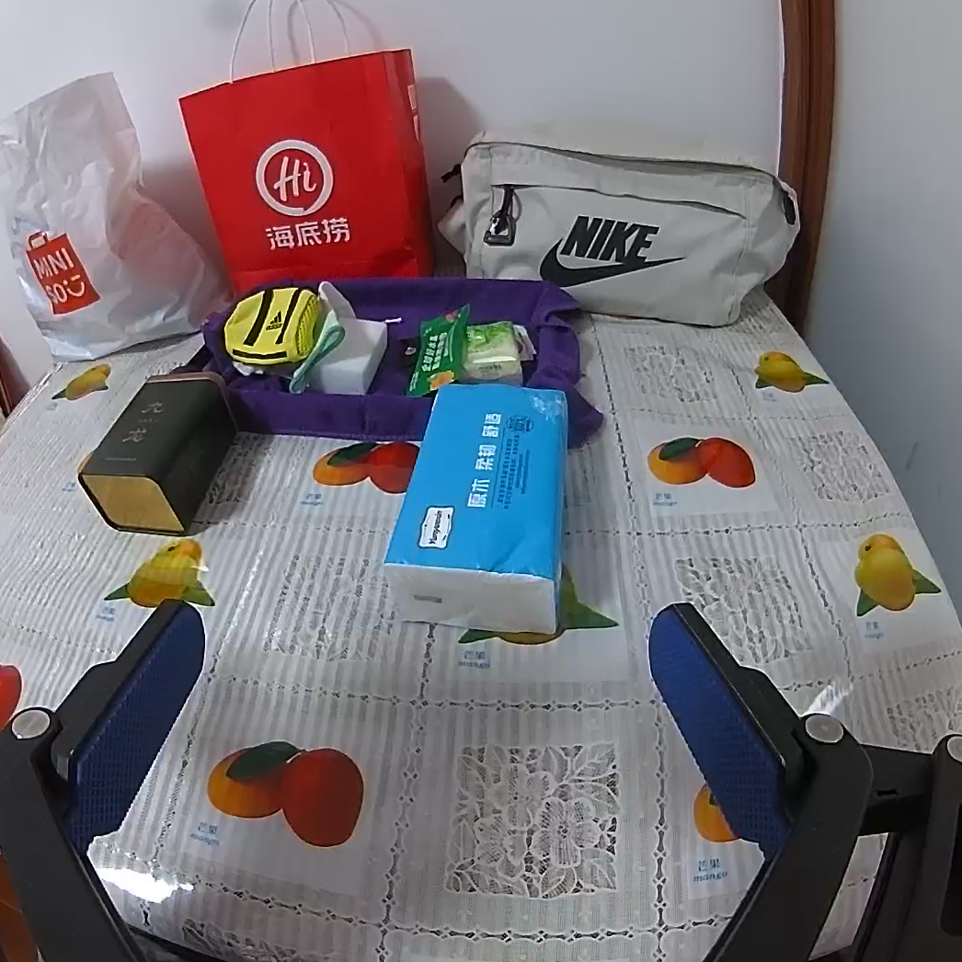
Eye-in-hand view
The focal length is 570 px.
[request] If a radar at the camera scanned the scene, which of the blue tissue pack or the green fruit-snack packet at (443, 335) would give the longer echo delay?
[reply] the green fruit-snack packet
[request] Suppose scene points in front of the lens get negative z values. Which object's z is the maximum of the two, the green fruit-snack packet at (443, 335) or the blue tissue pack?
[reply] the blue tissue pack
